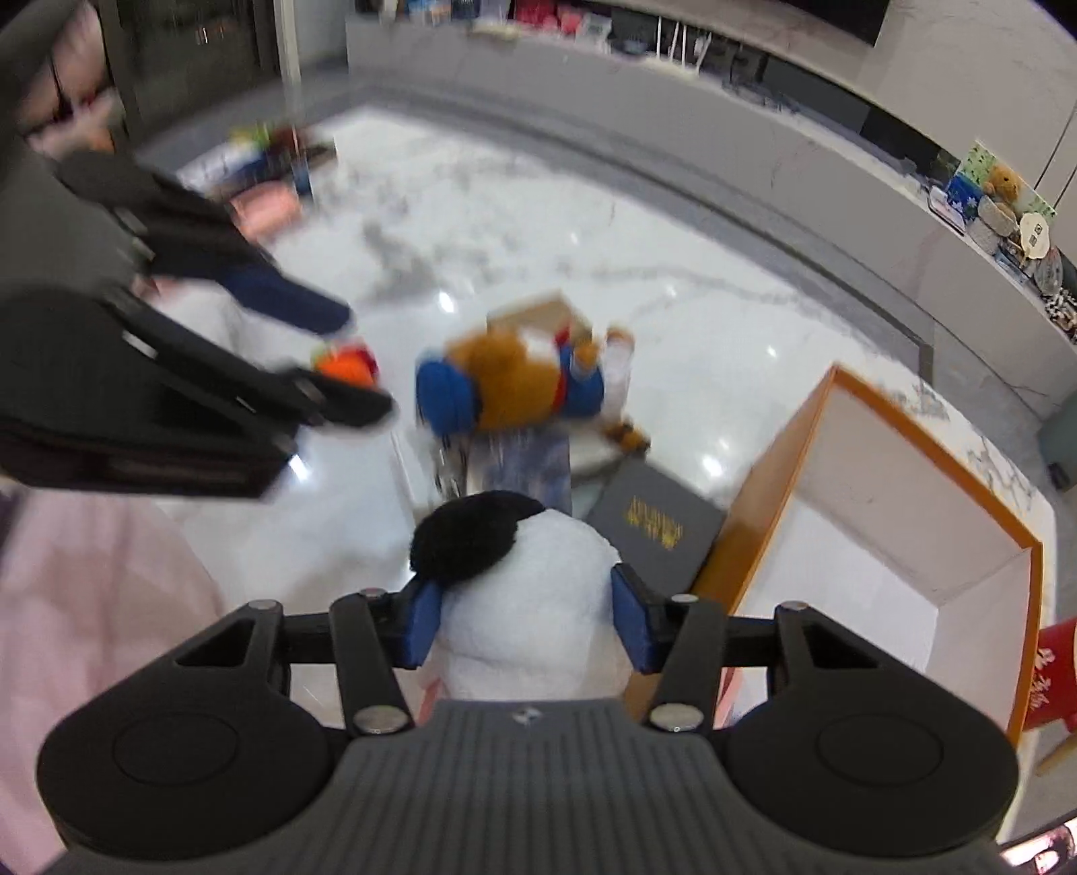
Query: Which way does the black box at (664, 530) need to move relative to the camera to reach the black ear at (465, 536), farther or closer?
Result: Closer
Query: Is the 2 in opening of the gripper too small for the black ear at (465, 536)? Write 1 for yes and 0 for no.
Result: 0
Query: Toward which side of the frame must the black box at (664, 530) be moved to get to the black ear at (465, 536)? Say left or right.
Result: Left
